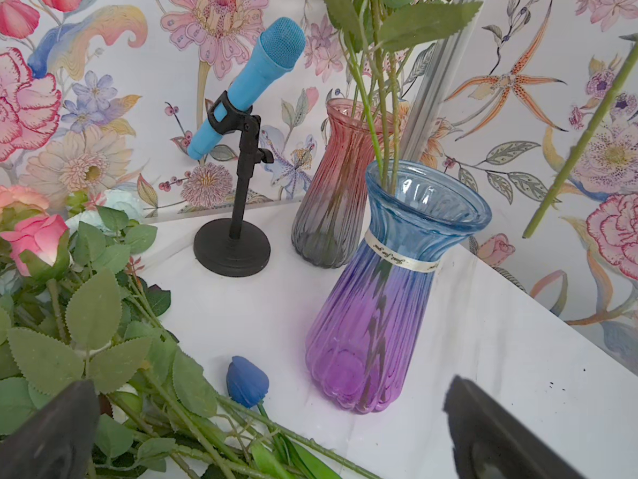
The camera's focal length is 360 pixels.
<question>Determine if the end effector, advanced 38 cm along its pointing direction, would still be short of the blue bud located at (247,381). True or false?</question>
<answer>false</answer>
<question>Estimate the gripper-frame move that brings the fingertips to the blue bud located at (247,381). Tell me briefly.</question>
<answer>You'd move 2.3 cm left, 19.9 cm down and 16.0 cm forward.</answer>
